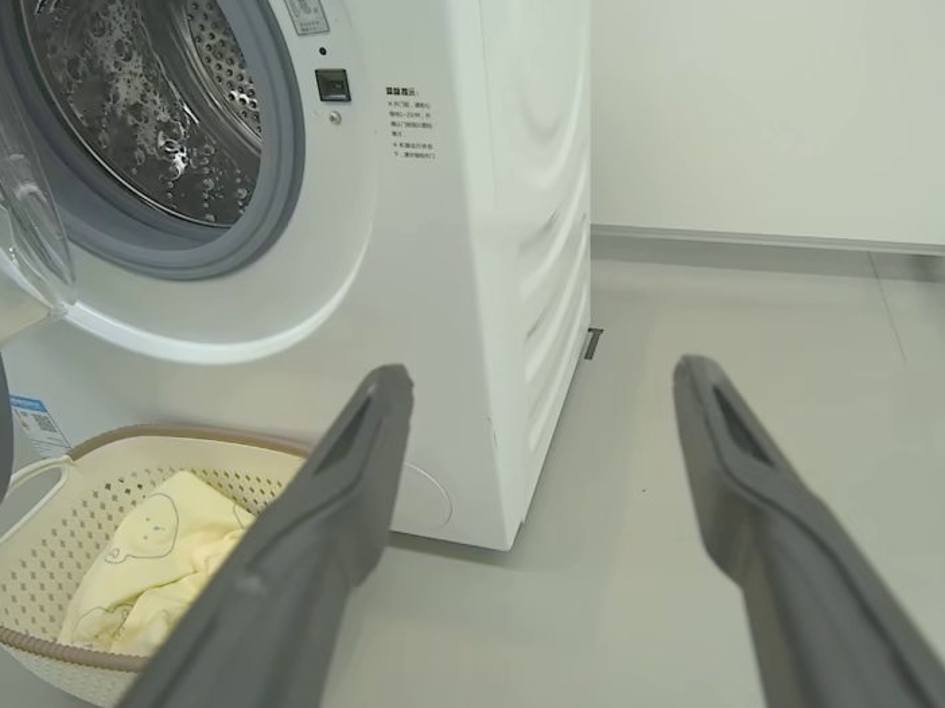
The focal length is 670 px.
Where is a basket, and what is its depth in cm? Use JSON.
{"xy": [16, 574], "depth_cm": 55.8}
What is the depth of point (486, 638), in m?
0.59
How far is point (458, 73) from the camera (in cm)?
40.4
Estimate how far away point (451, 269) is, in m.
0.48
